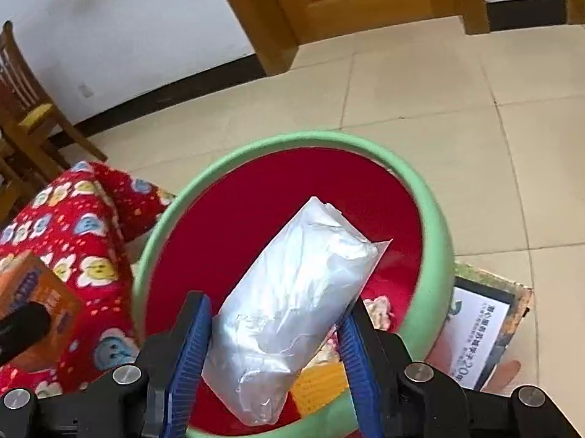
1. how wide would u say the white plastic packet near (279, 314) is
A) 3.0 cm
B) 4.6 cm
A) 3.0 cm
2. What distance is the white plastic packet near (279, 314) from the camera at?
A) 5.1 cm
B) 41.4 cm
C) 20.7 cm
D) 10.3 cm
D) 10.3 cm
